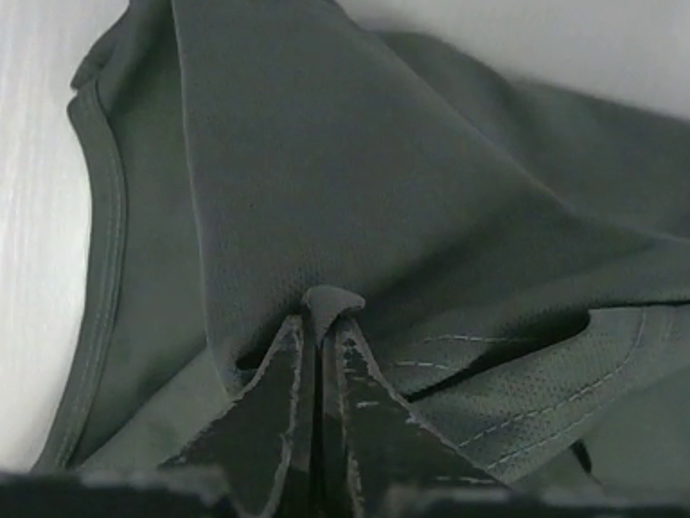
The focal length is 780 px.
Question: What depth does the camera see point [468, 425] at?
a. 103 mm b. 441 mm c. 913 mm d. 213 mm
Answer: d.

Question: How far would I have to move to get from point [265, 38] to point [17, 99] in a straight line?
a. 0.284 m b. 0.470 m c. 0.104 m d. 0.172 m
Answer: c.

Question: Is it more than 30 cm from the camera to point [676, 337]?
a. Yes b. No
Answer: b.

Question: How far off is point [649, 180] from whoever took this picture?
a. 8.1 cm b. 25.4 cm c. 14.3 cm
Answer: b.

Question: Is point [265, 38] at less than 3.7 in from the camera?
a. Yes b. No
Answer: b.

